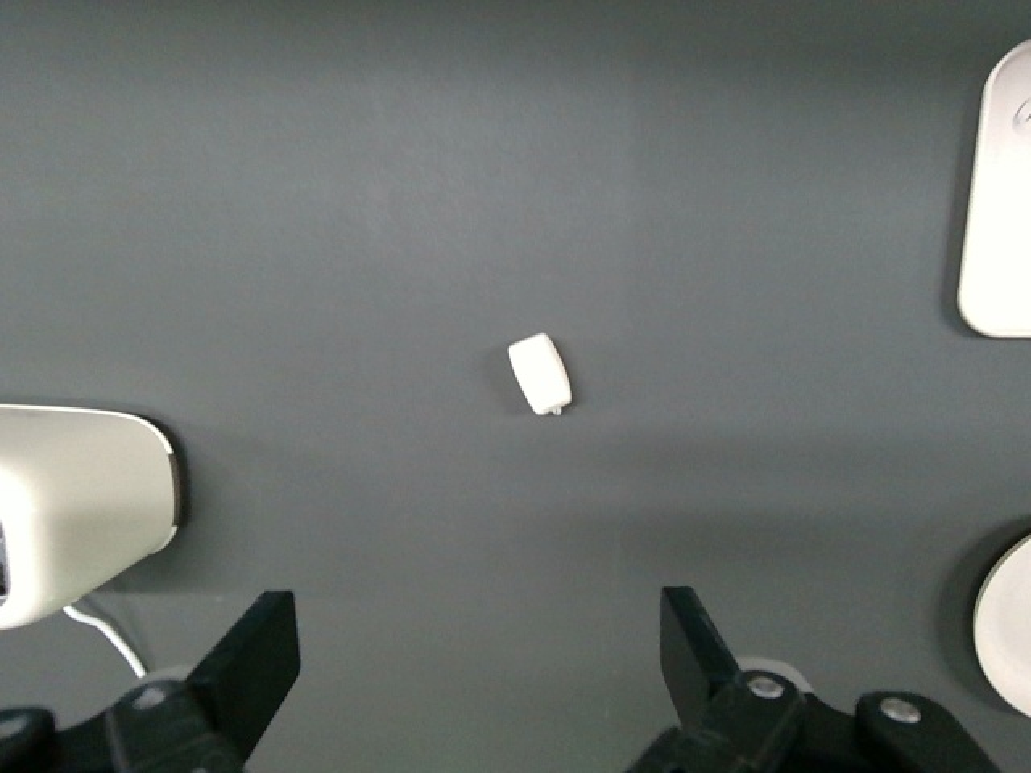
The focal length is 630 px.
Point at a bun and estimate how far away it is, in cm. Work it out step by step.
Location: (538, 371)
Edges: (524, 340), (560, 412)
Span in the image = sqrt((560 - 524)^2 + (412 - 340)^2) = 80 px
True span ≈ 6.6 cm
Depth = focal length * true span / span in the image = 630 * 6.6 / 80 = 52.0 cm
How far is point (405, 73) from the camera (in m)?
0.506
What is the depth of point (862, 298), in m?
0.511
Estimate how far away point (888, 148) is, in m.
0.490
